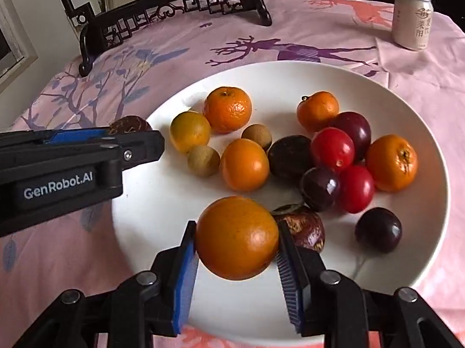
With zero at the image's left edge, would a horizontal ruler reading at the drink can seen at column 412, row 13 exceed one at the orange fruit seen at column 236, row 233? Yes
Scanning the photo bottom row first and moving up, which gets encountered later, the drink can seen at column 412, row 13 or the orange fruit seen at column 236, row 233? The drink can
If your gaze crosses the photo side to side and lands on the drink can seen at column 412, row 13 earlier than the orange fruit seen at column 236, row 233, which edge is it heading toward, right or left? Left
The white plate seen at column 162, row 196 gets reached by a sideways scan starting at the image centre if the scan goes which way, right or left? Left
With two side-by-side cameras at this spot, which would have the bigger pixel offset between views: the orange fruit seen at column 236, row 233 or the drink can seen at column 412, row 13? The orange fruit
